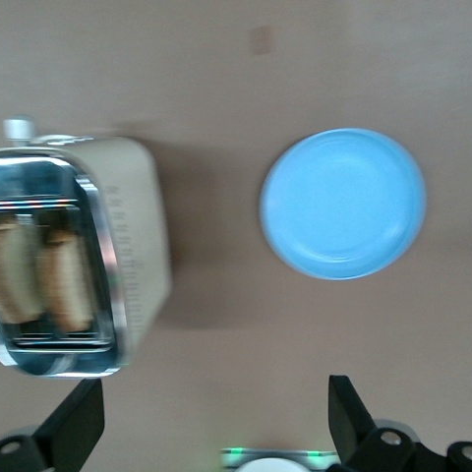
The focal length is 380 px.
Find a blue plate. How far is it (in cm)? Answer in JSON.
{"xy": [342, 197], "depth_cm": 49.7}
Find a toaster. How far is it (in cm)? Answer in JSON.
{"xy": [60, 215], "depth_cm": 36.2}
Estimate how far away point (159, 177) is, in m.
0.519
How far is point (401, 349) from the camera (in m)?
0.573
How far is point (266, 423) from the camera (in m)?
0.643
